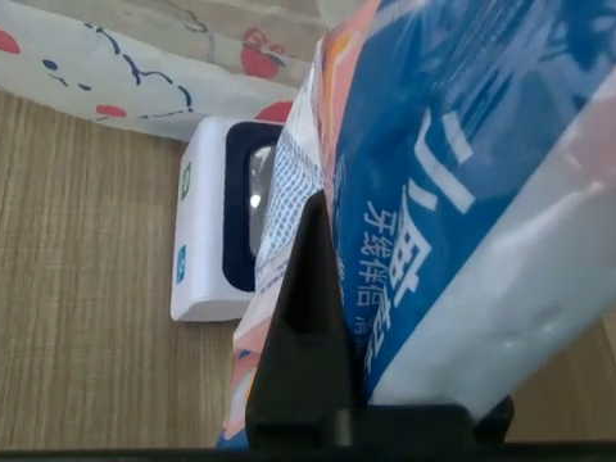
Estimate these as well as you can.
Question: What distance is the surface at (309, 216) from the camera at?
Answer: 105 mm, roughly.

Question: What's the camera's distance to the surface at (104, 49)?
Answer: Depth: 181 mm.

Question: What depth does the camera see the surface at (80, 188) at?
Answer: The surface at (80, 188) sits about 208 mm away.

